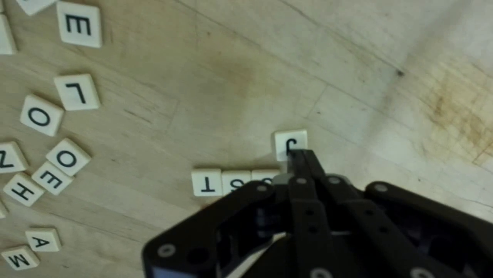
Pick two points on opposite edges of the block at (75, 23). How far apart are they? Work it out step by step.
True size ≈ 2.0 cm
Opposite edges: (58, 21), (100, 27)
Size in pixels = √((100 − 58)² + (27 − 21)²) = 42 px
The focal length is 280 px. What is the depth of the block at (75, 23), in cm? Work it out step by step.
Depth = focal length × true size ÷ size in pixels = 280 × 2.0 ÷ 42 = 13.3 cm
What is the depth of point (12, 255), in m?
0.204
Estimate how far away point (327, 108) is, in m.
0.162
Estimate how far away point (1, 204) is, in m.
0.187
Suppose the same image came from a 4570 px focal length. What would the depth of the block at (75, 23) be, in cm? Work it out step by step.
Depth = focal length × true size ÷ size in pixels = 4570 × 2.0 ÷ 42 = 217.6 cm
